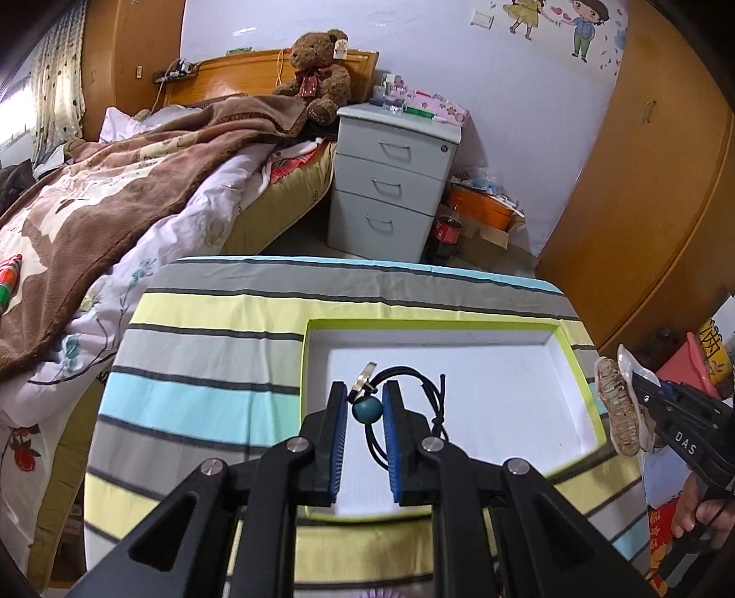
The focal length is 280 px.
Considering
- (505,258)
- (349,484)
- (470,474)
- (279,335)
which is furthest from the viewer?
(505,258)

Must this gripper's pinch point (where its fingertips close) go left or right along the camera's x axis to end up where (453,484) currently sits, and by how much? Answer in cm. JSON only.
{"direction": "right", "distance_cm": 2.2}

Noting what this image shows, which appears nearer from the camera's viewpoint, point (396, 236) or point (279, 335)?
point (279, 335)

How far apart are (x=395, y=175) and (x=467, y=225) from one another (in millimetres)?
410

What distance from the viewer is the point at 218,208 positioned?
1.593 ft

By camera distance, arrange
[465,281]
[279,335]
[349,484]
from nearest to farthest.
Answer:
1. [349,484]
2. [279,335]
3. [465,281]

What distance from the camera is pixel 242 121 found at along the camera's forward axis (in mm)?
678

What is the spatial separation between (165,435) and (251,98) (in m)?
1.068

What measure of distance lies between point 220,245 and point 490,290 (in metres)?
0.507

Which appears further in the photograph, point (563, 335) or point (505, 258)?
point (505, 258)

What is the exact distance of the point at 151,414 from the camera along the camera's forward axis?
0.568 ft

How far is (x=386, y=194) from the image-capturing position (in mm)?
912

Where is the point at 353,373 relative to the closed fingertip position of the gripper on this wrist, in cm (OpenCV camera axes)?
(-0.8, 1.2, 10.2)

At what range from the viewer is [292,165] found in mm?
770

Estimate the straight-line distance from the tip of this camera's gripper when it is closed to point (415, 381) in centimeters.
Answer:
11.6

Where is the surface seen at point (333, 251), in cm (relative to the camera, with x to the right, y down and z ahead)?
(-12.2, -26.6, 113.4)

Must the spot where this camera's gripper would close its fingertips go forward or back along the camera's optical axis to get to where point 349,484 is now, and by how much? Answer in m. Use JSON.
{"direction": "forward", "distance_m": 0.042}

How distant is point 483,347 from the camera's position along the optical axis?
272 millimetres

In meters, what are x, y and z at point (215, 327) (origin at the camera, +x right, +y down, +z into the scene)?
(-0.139, 0.010, 0.240)

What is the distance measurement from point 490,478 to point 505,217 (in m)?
1.220

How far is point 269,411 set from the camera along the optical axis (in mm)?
199

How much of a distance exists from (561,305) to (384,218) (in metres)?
0.749

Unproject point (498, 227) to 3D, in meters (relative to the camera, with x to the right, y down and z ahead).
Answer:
(0.578, -0.382, 1.069)

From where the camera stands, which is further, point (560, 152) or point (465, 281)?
point (560, 152)

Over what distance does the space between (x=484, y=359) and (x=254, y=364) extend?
217 mm

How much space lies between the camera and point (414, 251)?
1.052m

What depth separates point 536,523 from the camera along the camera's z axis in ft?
0.132
